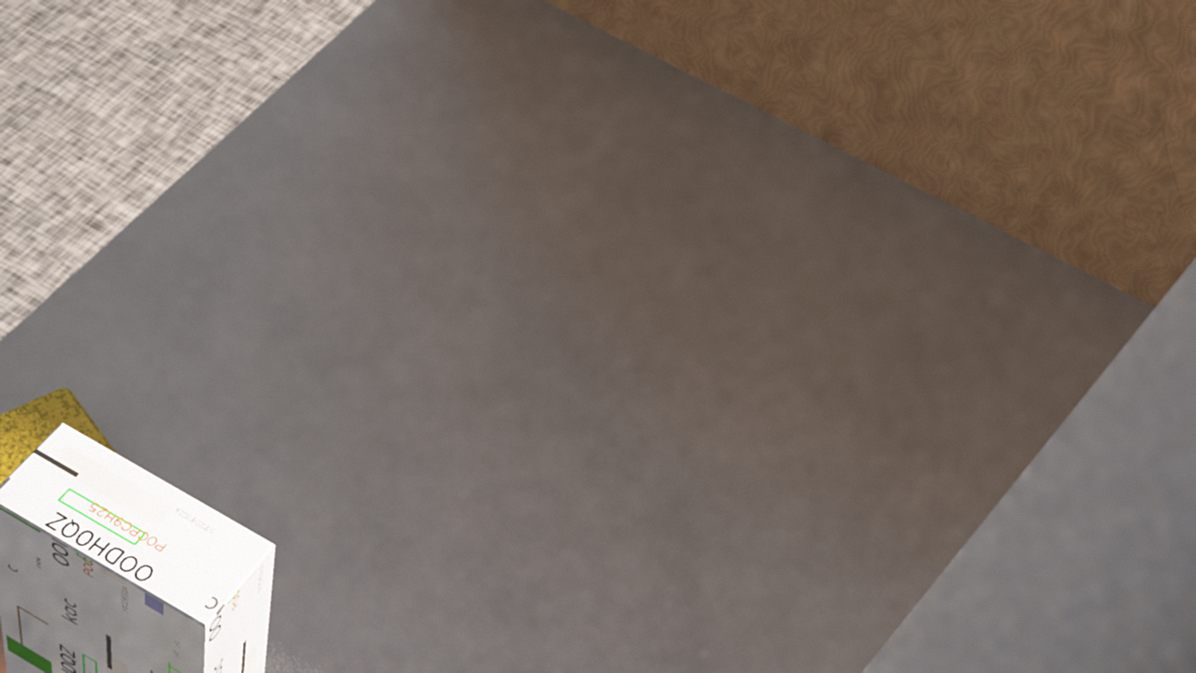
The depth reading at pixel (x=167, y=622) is 0.600m.
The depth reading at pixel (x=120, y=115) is 2.296m.
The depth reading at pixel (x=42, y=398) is 0.823m.
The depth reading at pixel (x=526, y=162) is 1.015m.
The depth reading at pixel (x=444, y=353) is 0.917m.
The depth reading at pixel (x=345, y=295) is 0.929m.
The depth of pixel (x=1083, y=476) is 0.289m.
